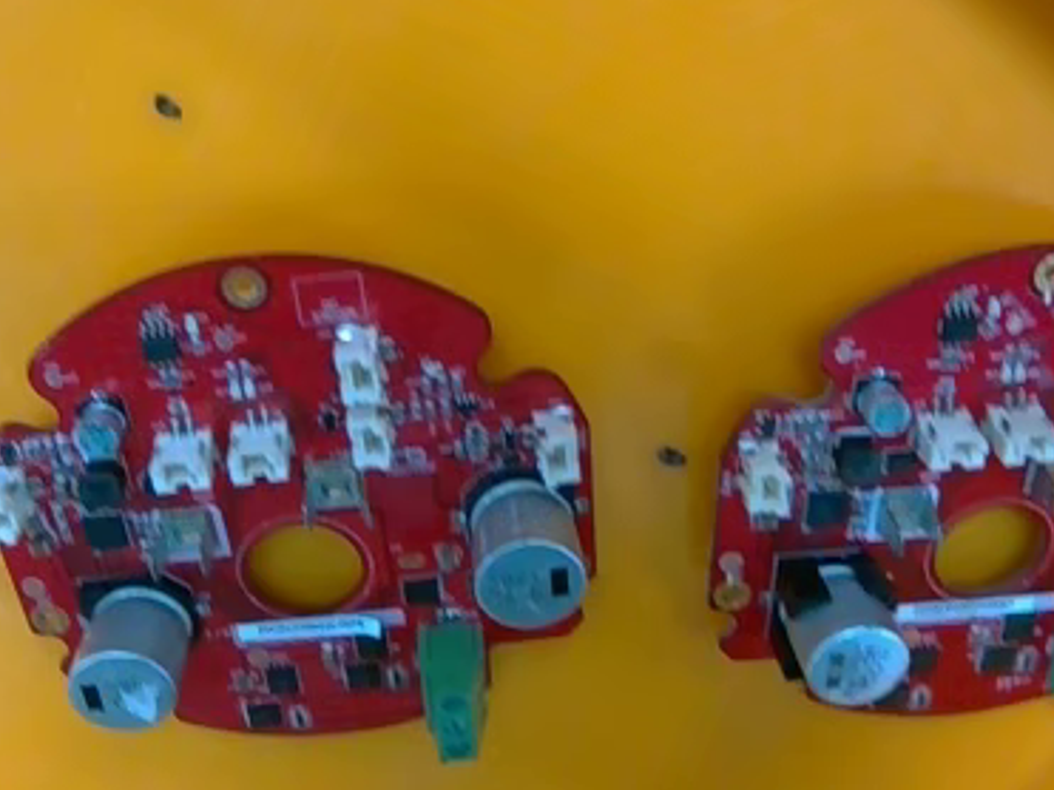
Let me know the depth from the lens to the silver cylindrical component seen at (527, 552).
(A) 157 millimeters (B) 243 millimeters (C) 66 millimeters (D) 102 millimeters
A
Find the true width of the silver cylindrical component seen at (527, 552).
15 millimeters
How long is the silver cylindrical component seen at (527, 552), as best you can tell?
22 millimeters
